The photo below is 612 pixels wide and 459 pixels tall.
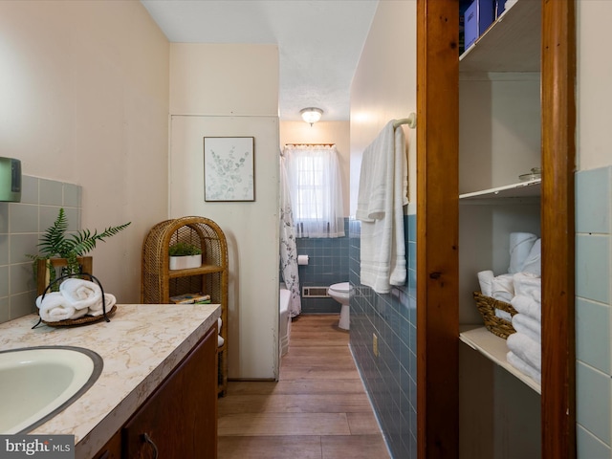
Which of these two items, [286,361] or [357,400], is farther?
[286,361]

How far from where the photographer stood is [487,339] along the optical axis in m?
0.84

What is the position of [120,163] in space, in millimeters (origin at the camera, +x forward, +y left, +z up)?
(1386, 990, 354)

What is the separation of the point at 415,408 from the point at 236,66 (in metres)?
2.30

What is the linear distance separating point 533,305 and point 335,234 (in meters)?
2.71

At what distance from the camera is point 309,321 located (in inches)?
122

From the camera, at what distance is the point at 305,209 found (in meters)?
3.32

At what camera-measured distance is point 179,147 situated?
1902 mm

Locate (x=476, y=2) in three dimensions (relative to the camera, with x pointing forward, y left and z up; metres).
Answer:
(0.83, -0.55, 0.73)

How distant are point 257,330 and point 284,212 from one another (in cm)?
132

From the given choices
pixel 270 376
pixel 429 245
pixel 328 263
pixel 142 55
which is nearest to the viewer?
pixel 429 245

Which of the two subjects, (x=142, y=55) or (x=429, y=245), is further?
(x=142, y=55)

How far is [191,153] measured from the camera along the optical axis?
191 centimetres

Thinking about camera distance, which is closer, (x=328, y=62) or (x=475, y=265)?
(x=475, y=265)

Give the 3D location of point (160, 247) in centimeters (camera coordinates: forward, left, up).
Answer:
(150, 84, -10)

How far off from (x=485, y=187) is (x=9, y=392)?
4.80ft

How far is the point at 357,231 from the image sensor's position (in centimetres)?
211

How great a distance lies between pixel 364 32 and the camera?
1.76m

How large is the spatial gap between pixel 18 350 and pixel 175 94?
1.82 m

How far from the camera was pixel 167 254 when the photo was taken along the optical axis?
1.49 m

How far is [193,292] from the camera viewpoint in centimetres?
189

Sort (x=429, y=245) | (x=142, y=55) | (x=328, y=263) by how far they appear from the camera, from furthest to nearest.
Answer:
(x=328, y=263) → (x=142, y=55) → (x=429, y=245)

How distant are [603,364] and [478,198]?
610mm
